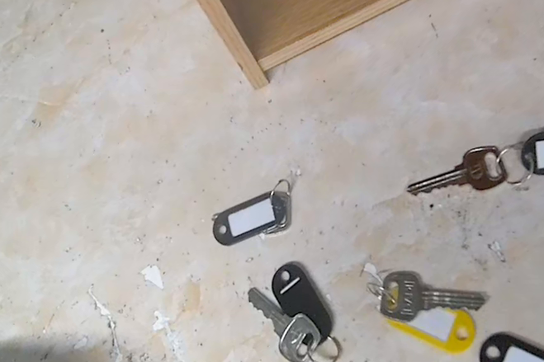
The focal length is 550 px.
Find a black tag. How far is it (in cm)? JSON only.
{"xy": [297, 294], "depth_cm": 32.1}
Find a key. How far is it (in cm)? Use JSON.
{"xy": [479, 171], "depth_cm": 30.8}
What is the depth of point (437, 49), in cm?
34.3
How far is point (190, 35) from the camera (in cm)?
41.8
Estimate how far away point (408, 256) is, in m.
0.307
